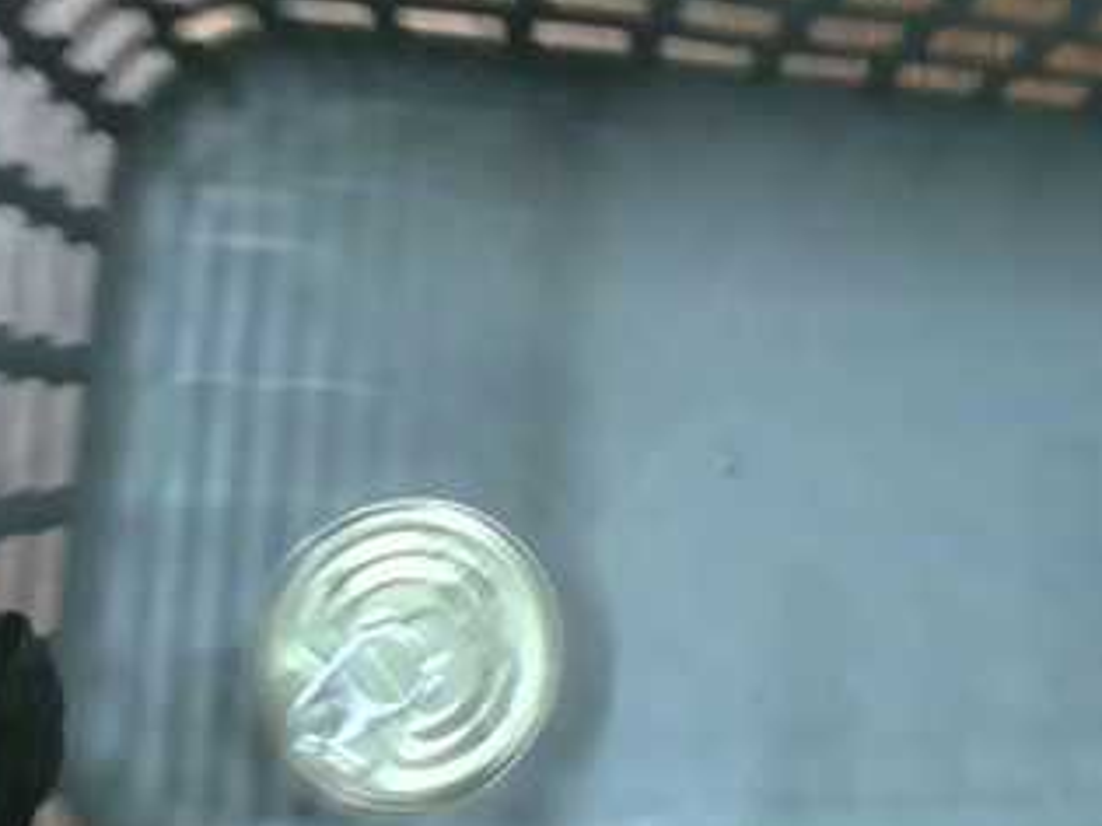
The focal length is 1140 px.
How wide should I open the fingers to get around the tin can at pixel (407,635) in cm? Use a full sentence.
Side to side, the width of the tin can at pixel (407,635) is about 8.5 centimetres.
